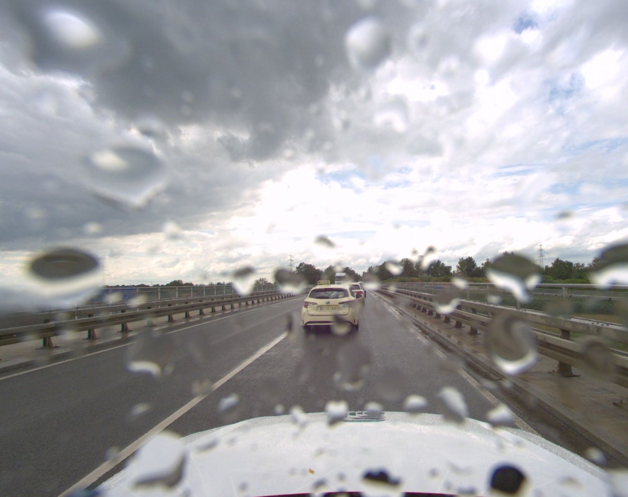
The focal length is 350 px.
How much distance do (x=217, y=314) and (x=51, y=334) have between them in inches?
346

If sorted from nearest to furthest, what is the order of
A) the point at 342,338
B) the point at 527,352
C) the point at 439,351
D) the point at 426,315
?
the point at 527,352 → the point at 439,351 → the point at 342,338 → the point at 426,315

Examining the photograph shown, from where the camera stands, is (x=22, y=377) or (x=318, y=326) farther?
(x=318, y=326)

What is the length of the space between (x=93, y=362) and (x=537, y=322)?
820 cm

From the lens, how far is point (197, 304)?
15489 mm

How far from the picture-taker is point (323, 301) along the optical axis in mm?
10003

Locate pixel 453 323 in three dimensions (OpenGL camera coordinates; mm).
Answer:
(4473, -2348, -10548)

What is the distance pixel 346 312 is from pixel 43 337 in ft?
23.1

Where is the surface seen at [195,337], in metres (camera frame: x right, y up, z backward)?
(-3.32, -2.55, -10.27)

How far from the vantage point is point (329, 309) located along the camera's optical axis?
32.7 ft

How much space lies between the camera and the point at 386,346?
7776 mm

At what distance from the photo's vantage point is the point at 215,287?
86.6 ft

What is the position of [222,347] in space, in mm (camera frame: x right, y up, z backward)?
(-2112, -2332, -8409)

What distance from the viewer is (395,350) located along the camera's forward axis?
7245mm

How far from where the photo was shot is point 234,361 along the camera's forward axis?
6774mm

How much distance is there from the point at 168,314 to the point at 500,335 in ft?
36.7

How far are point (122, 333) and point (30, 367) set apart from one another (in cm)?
397

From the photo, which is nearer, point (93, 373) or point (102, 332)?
point (93, 373)

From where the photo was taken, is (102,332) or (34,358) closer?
(34,358)

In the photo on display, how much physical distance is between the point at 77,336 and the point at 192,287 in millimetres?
12359

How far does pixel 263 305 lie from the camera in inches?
927

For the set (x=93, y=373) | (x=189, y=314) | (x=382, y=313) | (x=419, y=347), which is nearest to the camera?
(x=93, y=373)

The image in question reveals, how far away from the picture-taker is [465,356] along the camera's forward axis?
6388 millimetres
